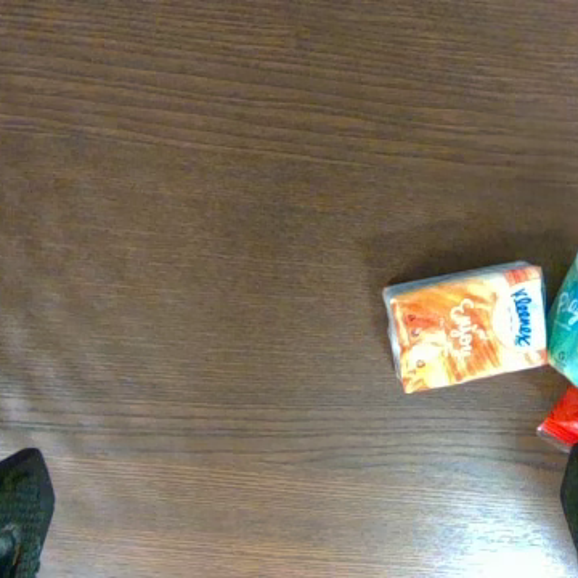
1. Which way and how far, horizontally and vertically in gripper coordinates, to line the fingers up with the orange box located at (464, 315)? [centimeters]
Move 7.6 cm right and 5.2 cm down.
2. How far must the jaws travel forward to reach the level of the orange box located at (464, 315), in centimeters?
15.4 cm.
